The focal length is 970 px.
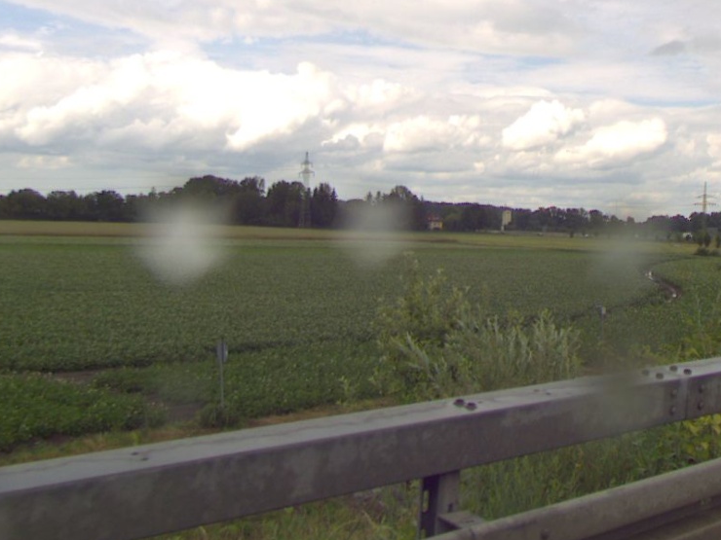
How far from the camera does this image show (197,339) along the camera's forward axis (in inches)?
1772

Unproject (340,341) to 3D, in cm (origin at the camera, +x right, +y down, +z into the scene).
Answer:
(-88, 321, 4628)

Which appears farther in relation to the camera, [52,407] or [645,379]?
[52,407]

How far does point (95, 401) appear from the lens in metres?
29.7

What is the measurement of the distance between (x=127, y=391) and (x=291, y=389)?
513 cm

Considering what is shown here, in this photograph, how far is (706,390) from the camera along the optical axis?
42.9 ft

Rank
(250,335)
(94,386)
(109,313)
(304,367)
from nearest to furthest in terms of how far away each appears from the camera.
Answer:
1. (94,386)
2. (304,367)
3. (250,335)
4. (109,313)

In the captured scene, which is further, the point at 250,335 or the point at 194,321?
the point at 194,321

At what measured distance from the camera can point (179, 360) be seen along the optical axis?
138 ft

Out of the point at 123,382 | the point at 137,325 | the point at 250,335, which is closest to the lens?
the point at 123,382

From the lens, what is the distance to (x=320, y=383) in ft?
108

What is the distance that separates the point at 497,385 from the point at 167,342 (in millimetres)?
15452

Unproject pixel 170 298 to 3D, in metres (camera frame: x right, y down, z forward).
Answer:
(-12.78, 1.76, 66.63)

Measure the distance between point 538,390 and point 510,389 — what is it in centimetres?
107

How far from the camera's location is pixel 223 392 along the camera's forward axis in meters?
28.6

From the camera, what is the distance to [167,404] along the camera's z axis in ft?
97.2

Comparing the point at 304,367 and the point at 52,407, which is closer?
the point at 52,407

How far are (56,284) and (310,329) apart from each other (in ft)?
116

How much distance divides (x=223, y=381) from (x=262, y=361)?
4.55 m

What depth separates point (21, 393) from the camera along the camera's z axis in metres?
30.4

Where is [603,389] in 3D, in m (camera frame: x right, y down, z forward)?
(9.03, 4.26, 35.66)

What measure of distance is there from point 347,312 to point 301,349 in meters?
18.2

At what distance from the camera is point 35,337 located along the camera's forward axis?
148 ft
